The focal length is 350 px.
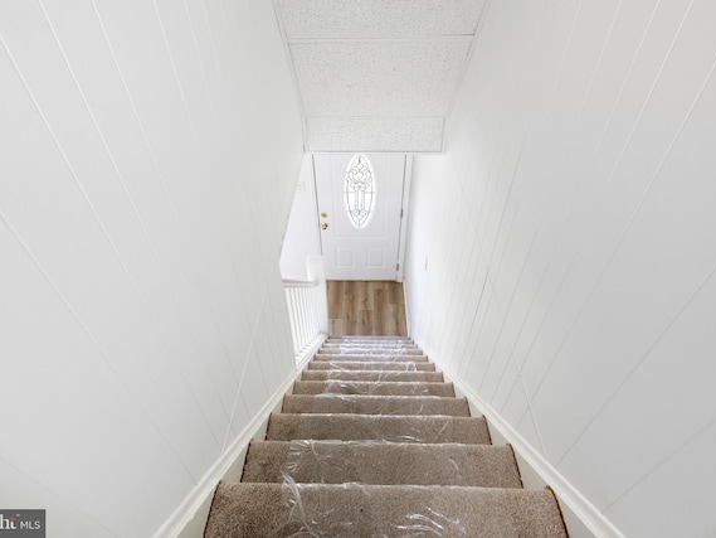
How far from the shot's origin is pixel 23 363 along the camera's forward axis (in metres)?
0.43

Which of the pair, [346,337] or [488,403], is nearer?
[488,403]

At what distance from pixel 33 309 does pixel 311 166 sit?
3.77 m

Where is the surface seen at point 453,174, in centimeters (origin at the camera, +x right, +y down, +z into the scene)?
(65, -64, 234)

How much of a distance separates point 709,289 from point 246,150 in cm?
123

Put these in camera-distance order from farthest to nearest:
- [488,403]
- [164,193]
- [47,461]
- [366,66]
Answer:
[366,66], [488,403], [164,193], [47,461]

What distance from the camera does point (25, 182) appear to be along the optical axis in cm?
41

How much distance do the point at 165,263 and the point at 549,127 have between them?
105cm

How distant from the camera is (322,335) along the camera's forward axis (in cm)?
388

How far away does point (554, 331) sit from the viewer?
969mm

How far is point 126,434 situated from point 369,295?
4.46 metres

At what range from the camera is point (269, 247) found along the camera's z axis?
154 cm

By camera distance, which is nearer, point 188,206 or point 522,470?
point 188,206

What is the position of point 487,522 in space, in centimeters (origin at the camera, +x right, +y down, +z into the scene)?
(35, 68, 93)

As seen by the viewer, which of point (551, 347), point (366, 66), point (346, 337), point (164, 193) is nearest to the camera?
point (164, 193)

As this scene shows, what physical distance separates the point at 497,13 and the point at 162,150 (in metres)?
1.54

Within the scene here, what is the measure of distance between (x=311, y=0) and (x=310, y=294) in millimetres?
2221

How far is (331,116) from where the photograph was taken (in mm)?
2574

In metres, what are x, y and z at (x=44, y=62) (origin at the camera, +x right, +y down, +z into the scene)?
(-0.38, -0.25, 0.42)

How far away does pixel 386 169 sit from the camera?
4.08 meters

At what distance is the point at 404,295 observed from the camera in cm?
498

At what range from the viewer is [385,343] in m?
4.09
